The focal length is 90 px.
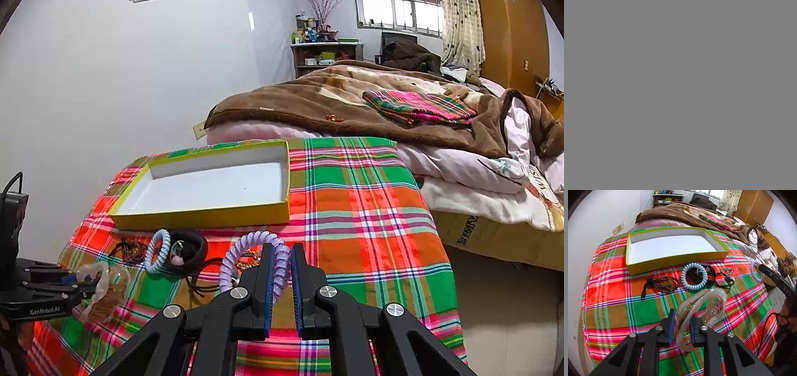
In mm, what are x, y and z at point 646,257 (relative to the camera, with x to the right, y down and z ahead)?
(-87, -76, 195)

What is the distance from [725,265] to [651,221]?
449mm

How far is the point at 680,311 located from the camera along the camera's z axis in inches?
4.15

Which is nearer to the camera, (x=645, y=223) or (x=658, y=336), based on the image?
(x=658, y=336)

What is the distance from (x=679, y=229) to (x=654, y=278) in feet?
0.70

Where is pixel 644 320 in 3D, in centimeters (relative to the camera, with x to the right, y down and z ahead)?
(-6.1, 5.3, 13.0)

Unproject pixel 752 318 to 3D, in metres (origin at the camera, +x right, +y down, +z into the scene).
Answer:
(0.186, 0.078, 0.162)

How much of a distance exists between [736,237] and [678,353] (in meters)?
0.75

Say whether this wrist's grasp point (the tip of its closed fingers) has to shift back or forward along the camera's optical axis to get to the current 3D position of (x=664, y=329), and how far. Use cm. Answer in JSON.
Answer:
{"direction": "back", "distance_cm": 5.2}

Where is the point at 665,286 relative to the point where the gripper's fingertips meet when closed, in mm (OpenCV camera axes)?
(-29, -39, 30)

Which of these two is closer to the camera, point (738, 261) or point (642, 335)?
point (642, 335)

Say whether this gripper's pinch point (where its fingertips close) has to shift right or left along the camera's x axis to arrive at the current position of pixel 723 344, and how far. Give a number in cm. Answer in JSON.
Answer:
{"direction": "right", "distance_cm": 3.9}

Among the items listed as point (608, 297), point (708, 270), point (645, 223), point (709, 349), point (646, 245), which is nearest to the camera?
point (709, 349)

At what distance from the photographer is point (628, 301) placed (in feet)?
0.45

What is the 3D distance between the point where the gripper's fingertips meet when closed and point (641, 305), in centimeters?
7.1

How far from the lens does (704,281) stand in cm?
16.4

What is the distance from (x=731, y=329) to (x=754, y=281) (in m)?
0.21

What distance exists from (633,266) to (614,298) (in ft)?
0.24

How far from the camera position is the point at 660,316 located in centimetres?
13.9

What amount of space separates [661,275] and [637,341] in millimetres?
139

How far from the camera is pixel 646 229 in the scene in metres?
0.27

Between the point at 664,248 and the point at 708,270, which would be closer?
the point at 708,270

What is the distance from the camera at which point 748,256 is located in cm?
54.4

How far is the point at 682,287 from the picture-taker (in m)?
0.17

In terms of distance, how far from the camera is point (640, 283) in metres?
0.16

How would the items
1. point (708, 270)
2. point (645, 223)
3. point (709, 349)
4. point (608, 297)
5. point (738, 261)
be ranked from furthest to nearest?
point (645, 223) > point (738, 261) > point (708, 270) > point (608, 297) > point (709, 349)

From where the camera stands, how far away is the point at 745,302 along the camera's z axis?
0.603ft
